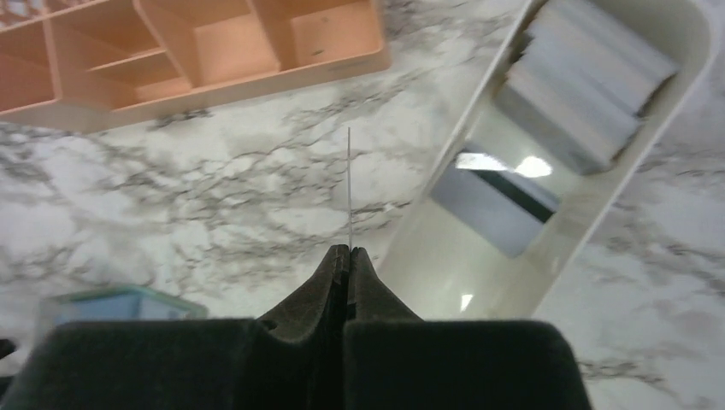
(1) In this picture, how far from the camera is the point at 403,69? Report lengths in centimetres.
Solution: 30.6
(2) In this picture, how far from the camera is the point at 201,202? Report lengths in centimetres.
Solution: 35.5
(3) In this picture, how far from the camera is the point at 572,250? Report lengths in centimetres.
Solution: 21.9
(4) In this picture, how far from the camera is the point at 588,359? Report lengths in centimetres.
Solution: 28.9
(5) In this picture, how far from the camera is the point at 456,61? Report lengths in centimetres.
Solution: 29.7
